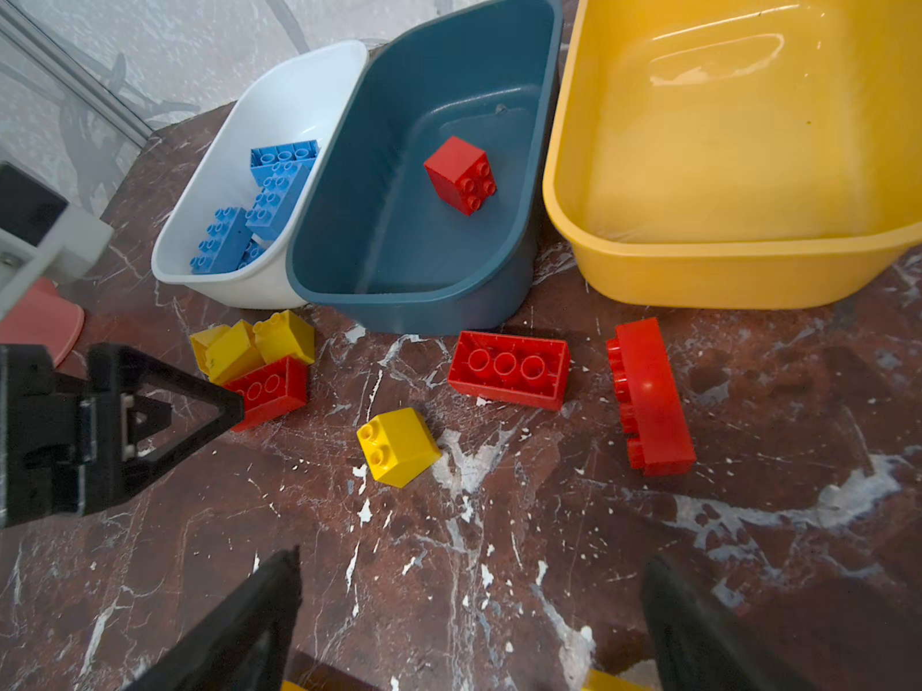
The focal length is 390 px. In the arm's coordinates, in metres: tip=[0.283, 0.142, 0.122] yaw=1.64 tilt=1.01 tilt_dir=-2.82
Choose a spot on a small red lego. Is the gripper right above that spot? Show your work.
Small red lego: pixel (458, 169)
Going straight down, the gripper lands at: (554, 573)
Gap right in the image ≈ -0.036 m
Gap up in the image ≈ 0.236 m
Image right, in the arm's axes = (cos(yaw), sin(yaw)) = (cos(1.64), sin(1.64)) = (-0.069, 0.998)
Image up, in the arm's axes = (-sin(yaw), cos(yaw)) = (-0.998, -0.069)
Move = gap right × image right + gap up × image up = -0.036 × (-0.069, 0.998) + 0.236 × (-0.998, -0.069) = (-0.233, -0.052) m
Target = tip + move = (0.283, 0.142) + (-0.233, -0.052) = (0.050, 0.090) m
Distance to move = √((-0.233)² + (-0.052)²) = 0.239 m
Lined up (within 0.02 m)? 0.239 ≥ 0.02, so no
